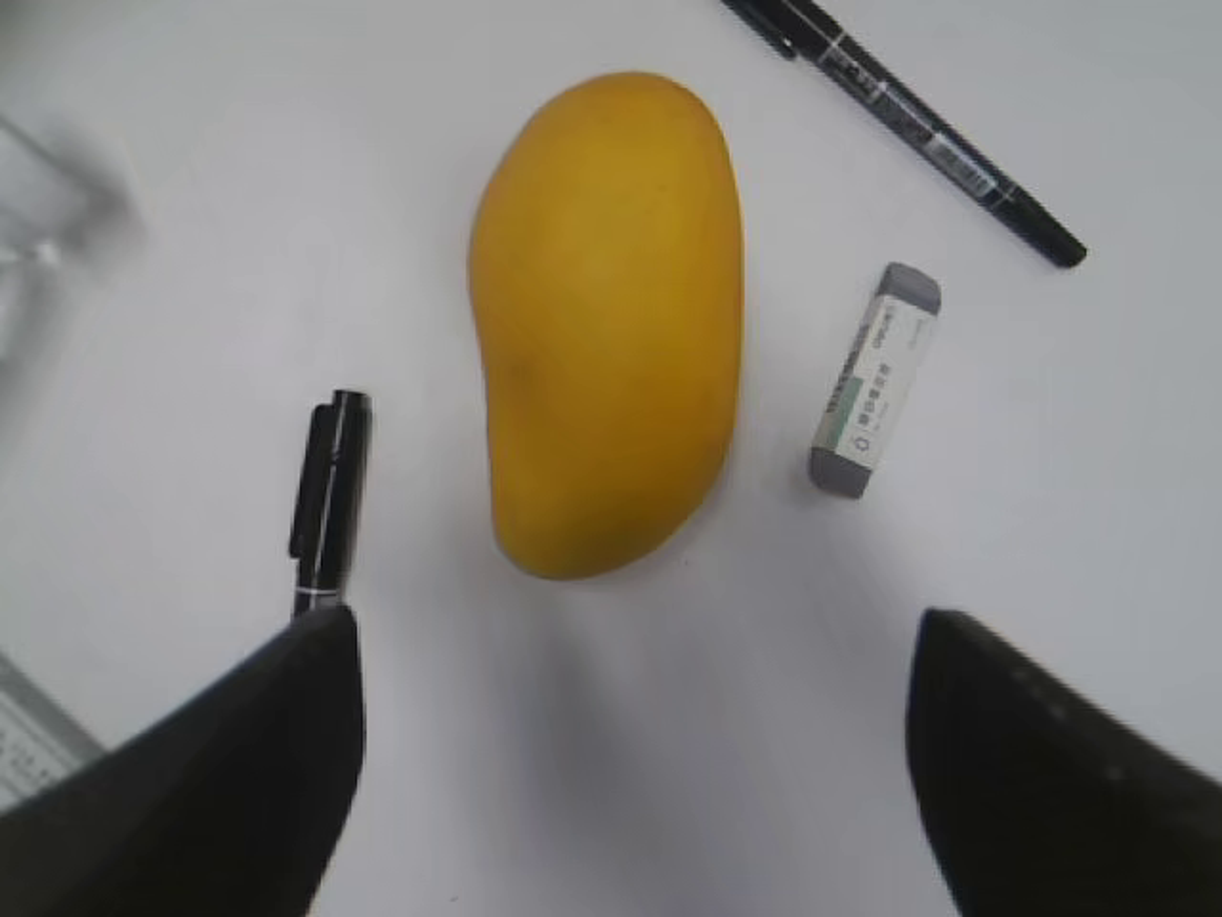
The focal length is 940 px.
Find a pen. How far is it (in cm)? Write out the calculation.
Location: (333, 467)
Endpoints: (297, 500), (358, 509)
Apparent size = sqrt((358 - 297)^2 + (509 - 500)^2) = 62 px
Physical size: about 1.5 cm
Depth = focal length * physical size / apparent size = 940 * 1.5 / 62 = 22.7 cm
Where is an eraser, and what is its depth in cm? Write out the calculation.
Location: (902, 316)
Endpoints: (830, 490), (920, 273)
Apparent size = sqrt((920 - 830)^2 + (490 - 273)^2) = 235 px
Physical size: about 6.3 cm
Depth = focal length * physical size / apparent size = 940 * 6.3 / 235 = 25.2 cm
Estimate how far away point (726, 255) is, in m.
0.207
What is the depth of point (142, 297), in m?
0.239
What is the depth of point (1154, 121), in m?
0.263
